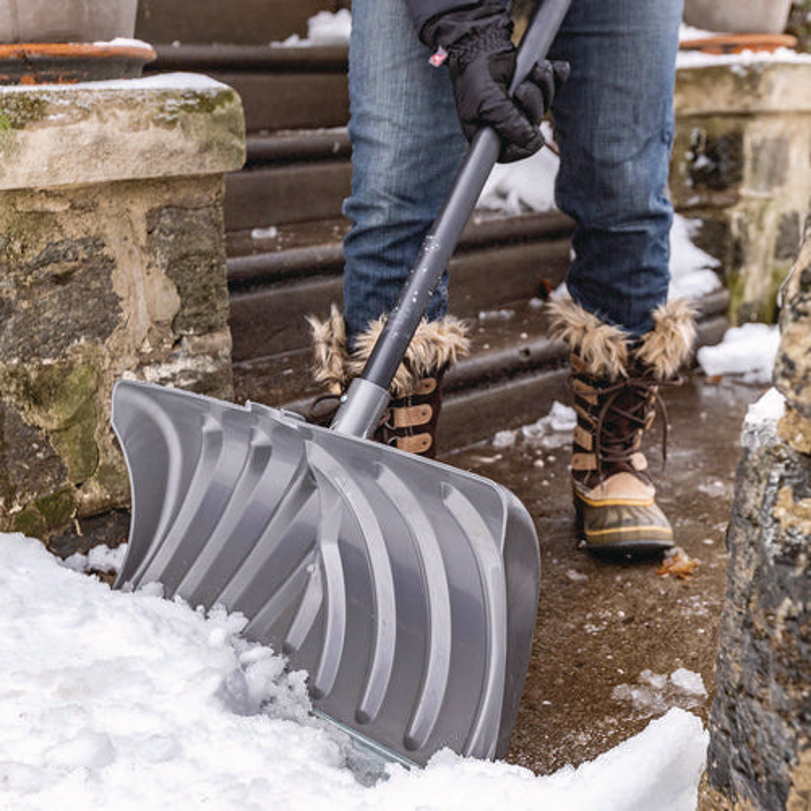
Query: Need the closer of the stone step at pixel (477, 378) and the gray plastic shovel blade to the camera.
Result: the gray plastic shovel blade
Query: Estimate the distance between the camera and the winter boot at pixel (620, 424). In m, please. No need to be exact.
Result: about 2.2 m
Query: How much farther from the viewer is the surface at (703, 141) than the surface at (271, 576) in m? No need to be exact.
Result: about 1.4 m
Query: Guess how far the surface at (169, 12) is from the lens. In m, please. No need to be exact.
Result: about 2.9 m
